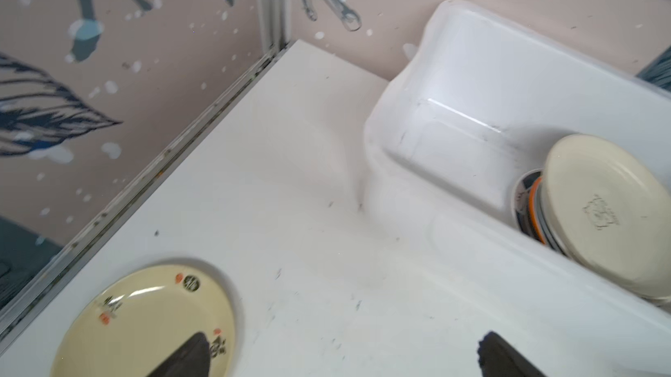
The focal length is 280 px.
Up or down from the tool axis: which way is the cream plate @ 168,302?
down
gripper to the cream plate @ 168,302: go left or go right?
left
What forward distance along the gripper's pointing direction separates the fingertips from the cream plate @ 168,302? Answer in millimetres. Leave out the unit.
146
